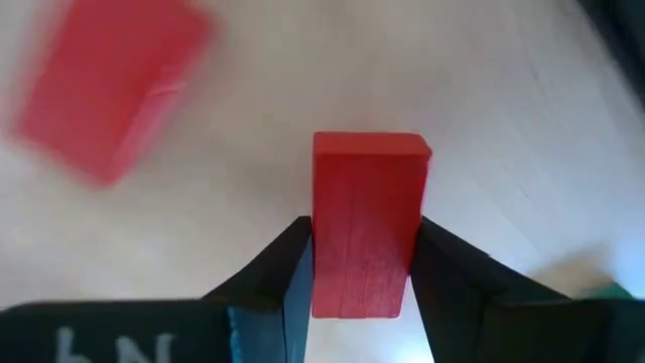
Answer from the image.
- Can I get the width of the red block at column 367, row 192 (centimetres)? Use a full sentence.
- The real-world width of the red block at column 367, row 192 is close to 2.9 cm.
- depth of the red block at column 367, row 192
(Unit: centimetres) Use a full sentence.
- The distance from the camera to the red block at column 367, row 192 is 8.2 cm.
